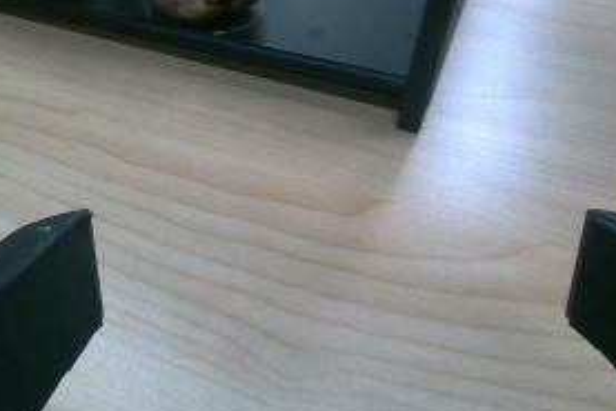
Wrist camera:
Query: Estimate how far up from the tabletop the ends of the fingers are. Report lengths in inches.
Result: The drop is 1.6 inches.
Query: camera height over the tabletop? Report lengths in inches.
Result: The camera is at 4.9 inches.
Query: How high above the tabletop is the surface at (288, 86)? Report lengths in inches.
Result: It's 0.0 inches up.
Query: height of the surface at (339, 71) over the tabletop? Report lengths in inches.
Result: Its height is 0.7 inches.
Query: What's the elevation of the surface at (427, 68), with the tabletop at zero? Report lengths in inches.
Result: Its height is 1.2 inches.
